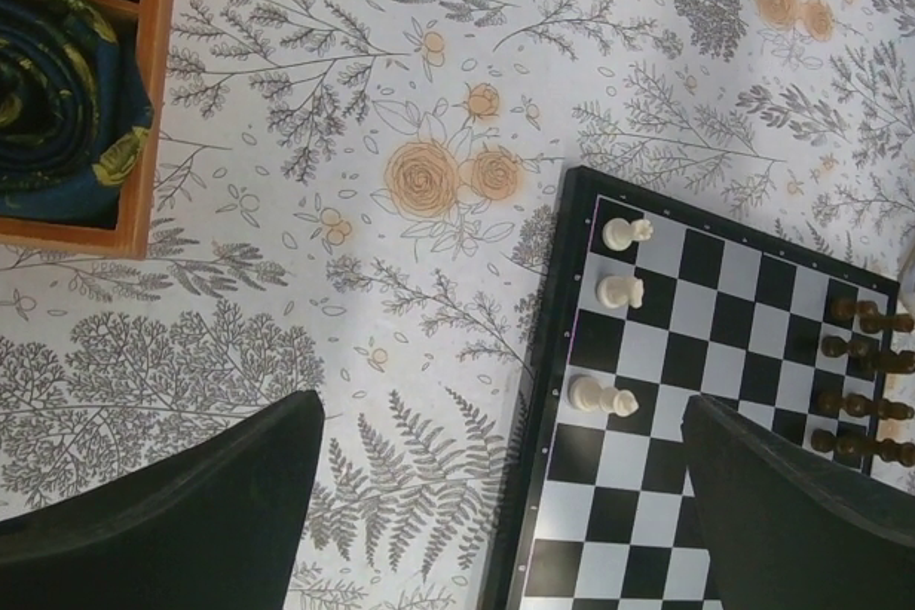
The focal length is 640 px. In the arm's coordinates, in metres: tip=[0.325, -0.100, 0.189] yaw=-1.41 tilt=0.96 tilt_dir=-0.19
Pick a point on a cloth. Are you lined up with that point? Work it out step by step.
Cloth: pixel (18, 110)
Where the gripper would land if lowered straight down: (346, 365)
Offset right in the image ≈ -0.124 m
Offset up in the image ≈ 0.096 m
Image right, in the arm's axes = (cos(yaw), sin(yaw)) = (cos(-1.41), sin(-1.41)) = (0.160, -0.987)
Image up, in the arm's axes = (-sin(yaw), cos(yaw)) = (0.987, 0.160)
Move = offset right × image right + offset up × image up = -0.124 × (0.160, -0.987) + 0.096 × (0.987, 0.160) = (0.075, 0.138) m
New position = tip + move = (0.325, -0.100) + (0.075, 0.138) = (0.400, 0.038) m
Length of the move = √(0.075² + 0.138²) = 0.157 m
Lined up (within 0.02 m)? 0.157 ≥ 0.02, so no
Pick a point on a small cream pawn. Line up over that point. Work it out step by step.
Small cream pawn: pixel (623, 233)
Where the gripper would land if lowered straight down: (346, 365)
Offset right in the image ≈ 0.142 m
Offset up in the image ≈ 0.070 m
Image right, in the arm's axes = (cos(yaw), sin(yaw)) = (cos(-1.41), sin(-1.41)) = (0.160, -0.987)
Image up, in the arm's axes = (-sin(yaw), cos(yaw)) = (0.987, 0.160)
Move = offset right × image right + offset up × image up = 0.142 × (0.160, -0.987) + 0.070 × (0.987, 0.160) = (0.092, -0.129) m
New position = tip + move = (0.325, -0.100) + (0.092, -0.129) = (0.417, -0.229) m
Length of the move = √(0.092² + (-0.129)²) = 0.158 m
Lined up before the move (within 0.02 m)? 0.158 ≥ 0.02, so no
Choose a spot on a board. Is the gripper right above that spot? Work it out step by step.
Board: pixel (600, 601)
Where the gripper would land if lowered straight down: (346, 365)
Offset right in the image ≈ 0.139 m
Offset up in the image ≈ -0.136 m
Image right, in the arm's axes = (cos(yaw), sin(yaw)) = (cos(-1.41), sin(-1.41)) = (0.160, -0.987)
Image up, in the arm's axes = (-sin(yaw), cos(yaw)) = (0.987, 0.160)
Move = offset right × image right + offset up × image up = 0.139 × (0.160, -0.987) + (-0.136) × (0.987, 0.160) = (-0.112, -0.159) m
New position = tip + move = (0.325, -0.100) + (-0.112, -0.159) = (0.213, -0.259) m
Length of the move = √((-0.112)² + (-0.159)²) = 0.194 m
Lined up (within 0.02 m)? 0.194 ≥ 0.02, so no
